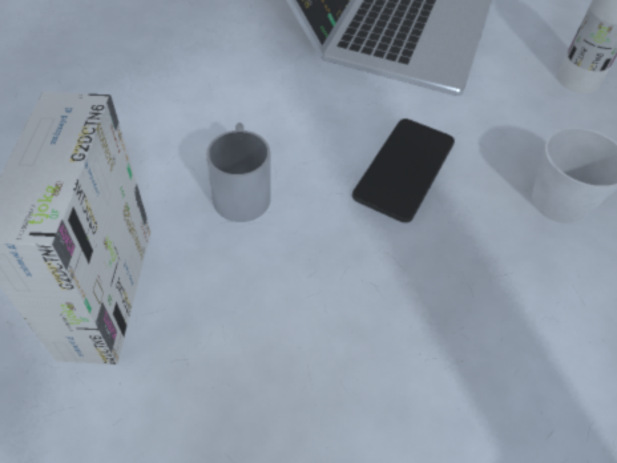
The z-distance from the camera to the box @ 68,228 is 40.2 cm.
The bottle @ 613,12 lies at a distance from the mug @ 240,189 of about 52.5 cm.
Between the box @ 68,228 and the spot at 77,212, the distance is 1.9 cm.
Measured point to point, the spot at 51,141 and the spot at 95,133 are 3.4 cm apart.
